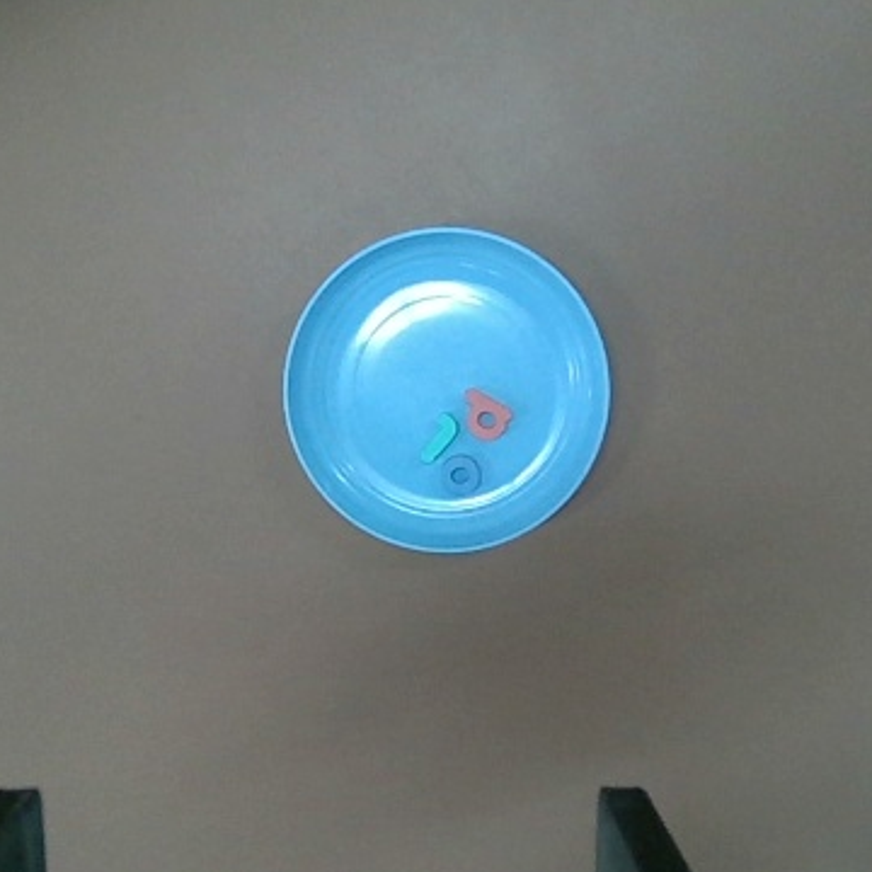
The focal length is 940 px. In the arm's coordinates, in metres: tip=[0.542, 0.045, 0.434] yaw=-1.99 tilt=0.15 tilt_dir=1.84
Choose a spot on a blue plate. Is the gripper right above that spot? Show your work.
Blue plate: at (449, 388)
Spot straight below the gripper: (449, 423)
Gap right in the image ≈ 0.000 m
Gap up in the image ≈ 0.021 m
Image right, in the arm's axes = (cos(yaw), sin(yaw)) = (cos(-1.99), sin(-1.99)) = (-0.407, -0.913)
Image up, in the arm's axes = (-sin(yaw), cos(yaw)) = (0.913, -0.407)
Move = gap right × image right + gap up × image up = 0.000 × (-0.407, -0.913) + 0.021 × (0.913, -0.407) = (0.019, -0.009) m
Target = tip + move = (0.542, 0.045) + (0.019, -0.009) = (0.561, 0.036) m
Length of the move = √(0.019² + (-0.009)²) = 0.021 m
Lined up (within 0.02 m)? 0.021 ≥ 0.02, so no
